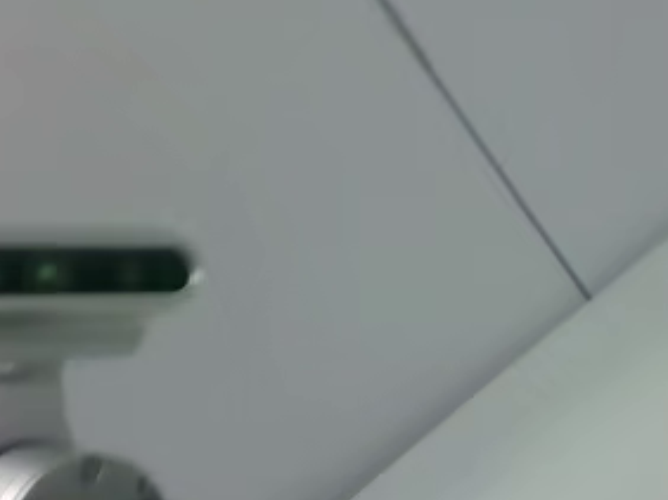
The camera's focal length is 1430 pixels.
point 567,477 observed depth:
26.8 in
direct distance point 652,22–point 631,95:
1.9 in
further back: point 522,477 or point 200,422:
Point 200,422
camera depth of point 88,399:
33.4 in
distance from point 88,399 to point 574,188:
12.9 in
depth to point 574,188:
35.7 in
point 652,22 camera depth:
36.0 in
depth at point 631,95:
35.9 in
